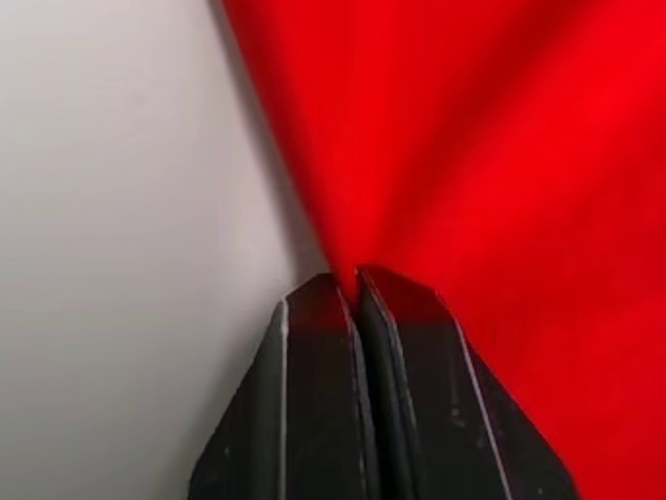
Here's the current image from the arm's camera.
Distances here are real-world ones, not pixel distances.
[request] Please give distance of pixel (250, 165) from pixel (33, 334). Answer in a sentence.
[reply] The distance is about 33 millimeters.
[request] How far is pixel (523, 216) away from pixel (93, 111)? Tell me briefly.
[reply] roughly 58 millimeters
[request] How far does pixel (430, 107) lie from the point of view of this shot? Answer in a sentence.
[reply] The depth is 102 millimeters.
[request] Tell me the distance from the camera to pixel (523, 216). Tell me briefly.
[reply] About 100 millimeters.
[request] Distance of pixel (93, 111) from the lens? Answer in a sentence.
[reply] I'd say 98 millimeters.
[request] Where along the depth axis is pixel (250, 165), counting from the camera? Answer in a sentence.
[reply] It's about 98 millimeters away.
[request] Estimate the camera's range to pixel (235, 53). Tell me briefly.
[reply] Roughly 98 millimeters.
[request] At what distance from the camera does pixel (291, 125) appear? Tell me briefly.
[reply] Looks like 95 millimeters.
